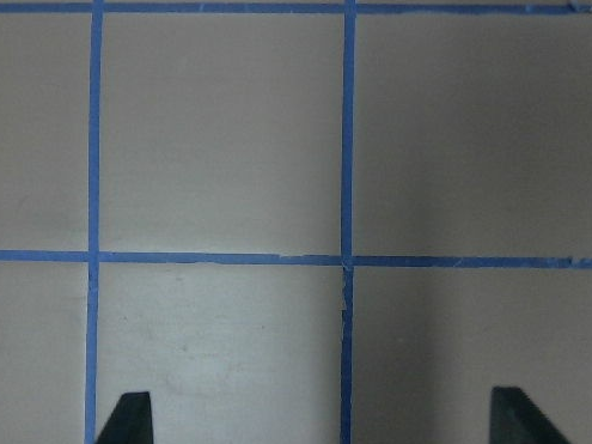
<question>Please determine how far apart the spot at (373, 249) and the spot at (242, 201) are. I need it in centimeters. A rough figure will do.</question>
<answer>13 cm.</answer>
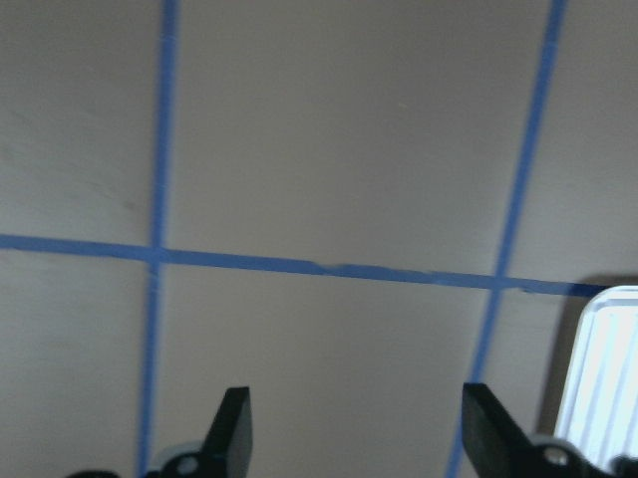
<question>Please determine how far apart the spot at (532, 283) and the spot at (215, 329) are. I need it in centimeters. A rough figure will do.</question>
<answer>23 cm.</answer>
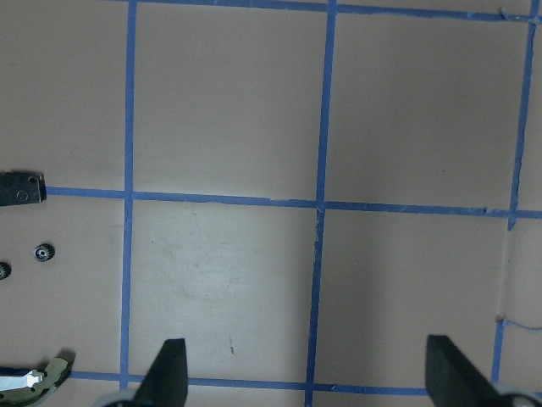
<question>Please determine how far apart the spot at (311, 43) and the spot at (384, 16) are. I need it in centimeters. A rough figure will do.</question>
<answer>9 cm.</answer>
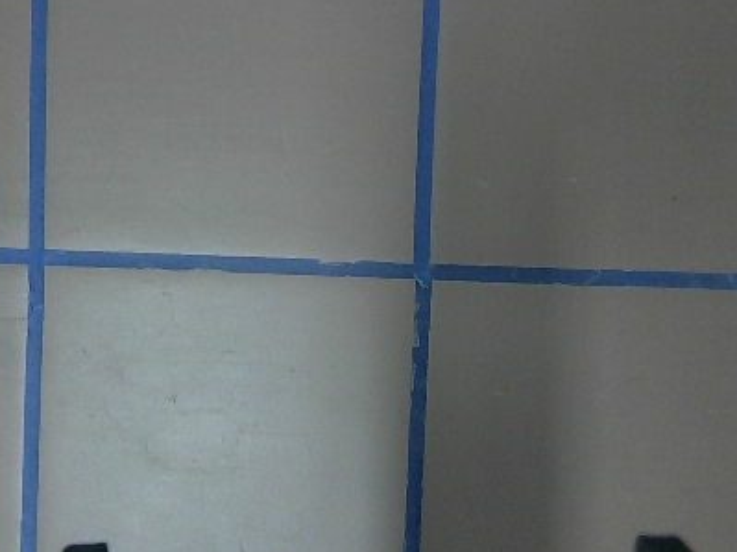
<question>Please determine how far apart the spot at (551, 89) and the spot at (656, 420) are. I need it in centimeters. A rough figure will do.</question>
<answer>21 cm.</answer>
